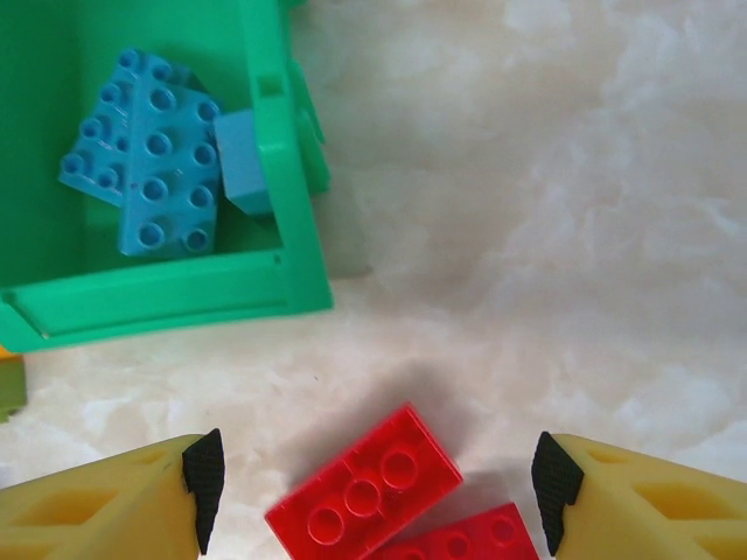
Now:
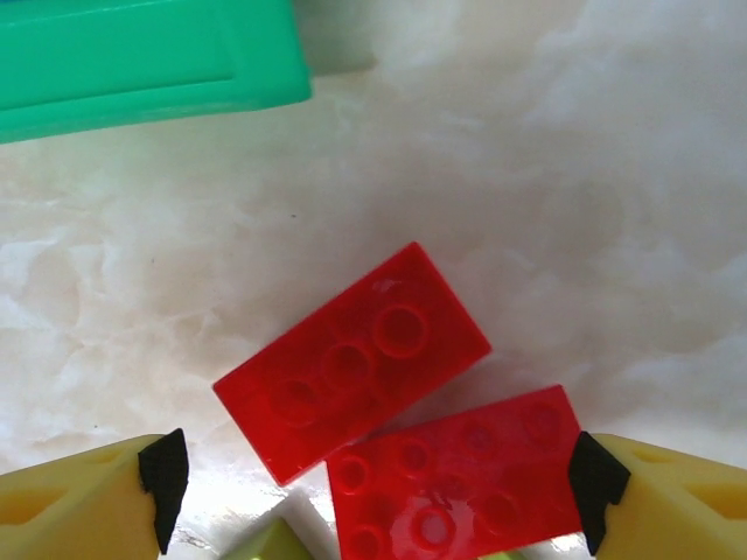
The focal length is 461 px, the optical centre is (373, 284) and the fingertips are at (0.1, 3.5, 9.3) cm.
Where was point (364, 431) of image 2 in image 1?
[375, 545]
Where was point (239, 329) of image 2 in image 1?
[275, 465]
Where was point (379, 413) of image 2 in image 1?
[386, 531]
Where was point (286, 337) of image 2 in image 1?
[319, 476]
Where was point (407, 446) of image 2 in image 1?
[409, 555]
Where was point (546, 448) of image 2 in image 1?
[506, 553]
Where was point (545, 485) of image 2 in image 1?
out of view
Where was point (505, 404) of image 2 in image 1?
[476, 518]
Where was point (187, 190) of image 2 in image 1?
[236, 361]
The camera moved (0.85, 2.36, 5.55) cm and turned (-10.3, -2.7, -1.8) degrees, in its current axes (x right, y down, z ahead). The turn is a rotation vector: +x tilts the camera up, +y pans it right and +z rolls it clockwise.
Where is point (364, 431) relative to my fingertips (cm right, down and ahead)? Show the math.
Match in image 1: (375, 545)
Lens distortion: small
Corrected for the turn = (375, 545) rotated by (10.3, 2.7, 1.8) degrees = (389, 445)
Disparity in x = 389 - 364 = 25 px
Pixels from centre = 389 - 373 = 16 px
Depth = (focal length · move right - pixels from centre · move ahead) / disparity = (461 · 0.85 - 16 · 5.55) / 25 = (391.85 - 88.8) / 25 = 303.05 / 25 = 12.1 cm
Right of the camera = (x - centre x) · depth / focal length = (364 - 373) · 12.1 / 461 = -0.2 cm
Down from the camera = (y - centre y) · depth / focal length = (431 - 284) · 12.1 / 461 = 3.9 cm
From the fingertips = (right, down, depth) - fingertips = (-0.2, 3.9, 12.1) - (0.1, 3.5, 9.3) = (-0.3, 0.4, 2.8) cm
If I closed now, would that point be between the fingertips? no
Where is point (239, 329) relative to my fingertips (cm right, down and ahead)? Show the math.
Match in image 1: (275, 465)
Lens distortion: small
Corrected for the turn = (275, 465) rotated by (10.3, 2.7, 1.8) degrees = (298, 371)
Disparity in x = 298 - 239 = 59 px
Pixels from centre = 298 - 373 = -75 px
Depth = (focal length · move right - pixels from centre · move ahead) / disparity = (461 · 0.85 - (-75) · 5.55) / 59 = (391.85 - (-416.25)) / 59 = 808.1 / 59 = 13.7 cm
Right of the camera = (x - centre x) · depth / focal length = (239 - 373) · 13.7 / 461 = -4.0 cm
Down from the camera = (y - centre y) · depth / focal length = (329 - 284) · 13.7 / 461 = 1.3 cm
From the fingertips = (right, down, depth) - fingertips = (-4.0, 1.3, 13.7) - (0.1, 3.5, 9.3) = (-4.1, -2.2, 4.4) cm
If I closed now, would that point be between the fingertips? no
